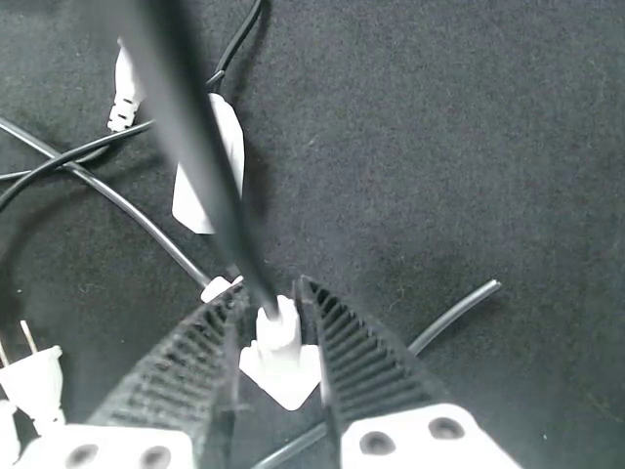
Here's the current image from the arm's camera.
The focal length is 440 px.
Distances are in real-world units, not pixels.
As the crow flies, point <48, 66> to point <507, 306> is 0.229 meters.
Point <507, 306> sits 0.179 meters from the camera.
With point <605, 342> set to zero depth, point <48, 66> sits at 0.032 meters.
Measured from the camera, the closer of point <323, 311> and point <379, 238> is point <323, 311>.
The real-world distance between point <462, 260> and point <605, 342> is approximately 0.063 meters.
Taking depth into account, point <379, 238> and point <562, 17> are 0.129 meters apart.
